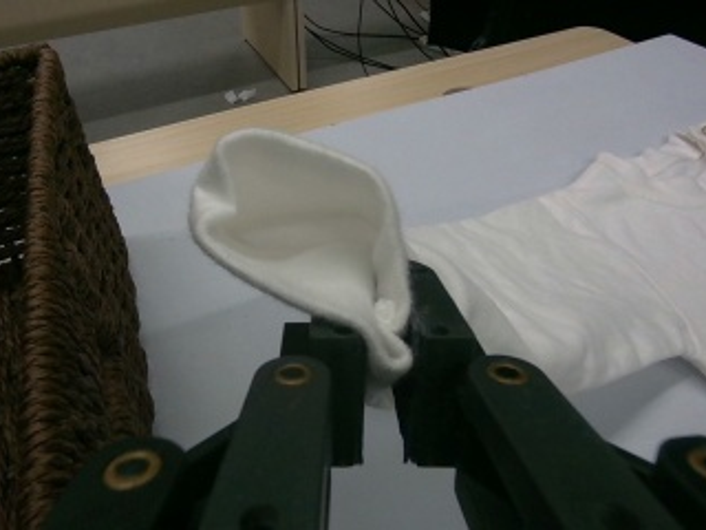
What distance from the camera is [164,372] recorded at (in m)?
0.231

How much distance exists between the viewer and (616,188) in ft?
1.072

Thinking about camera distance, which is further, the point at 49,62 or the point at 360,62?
the point at 360,62

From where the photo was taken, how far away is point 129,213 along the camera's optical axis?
1.014 ft

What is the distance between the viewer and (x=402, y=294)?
0.299 ft

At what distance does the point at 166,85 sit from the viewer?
1.820 m

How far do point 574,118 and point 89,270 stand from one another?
15.16 inches

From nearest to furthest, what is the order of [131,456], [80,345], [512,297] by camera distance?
[131,456], [80,345], [512,297]

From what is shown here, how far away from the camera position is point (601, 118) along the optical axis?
0.402 metres

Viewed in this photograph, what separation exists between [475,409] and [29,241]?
12.0 cm

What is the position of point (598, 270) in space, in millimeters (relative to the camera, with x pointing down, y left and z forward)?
(3, -143, 286)

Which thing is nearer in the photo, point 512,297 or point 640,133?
point 512,297

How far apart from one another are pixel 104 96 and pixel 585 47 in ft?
5.717

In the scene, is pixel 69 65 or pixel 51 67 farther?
pixel 69 65

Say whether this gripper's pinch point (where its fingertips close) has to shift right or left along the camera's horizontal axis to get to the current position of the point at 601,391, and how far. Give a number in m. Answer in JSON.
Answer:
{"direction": "right", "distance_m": 0.113}

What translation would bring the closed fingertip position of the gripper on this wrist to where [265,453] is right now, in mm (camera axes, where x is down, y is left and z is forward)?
(15, 15, -58)

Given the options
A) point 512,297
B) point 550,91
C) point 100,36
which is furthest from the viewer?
point 100,36

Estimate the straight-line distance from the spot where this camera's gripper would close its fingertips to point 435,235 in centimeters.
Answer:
19.3

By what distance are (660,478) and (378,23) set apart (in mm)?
2229

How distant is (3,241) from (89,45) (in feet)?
7.398

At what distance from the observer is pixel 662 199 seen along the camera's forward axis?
1.061ft

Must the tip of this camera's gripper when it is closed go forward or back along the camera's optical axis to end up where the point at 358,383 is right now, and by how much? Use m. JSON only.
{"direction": "back", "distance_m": 0.033}

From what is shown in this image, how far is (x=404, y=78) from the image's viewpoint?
0.488m

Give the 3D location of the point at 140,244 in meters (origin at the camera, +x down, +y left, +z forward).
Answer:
(-0.013, 0.133, 0.290)

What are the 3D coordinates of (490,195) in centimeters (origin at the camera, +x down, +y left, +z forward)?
(-4.7, -9.4, 33.1)

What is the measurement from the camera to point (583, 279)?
0.281m

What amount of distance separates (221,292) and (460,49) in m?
1.505
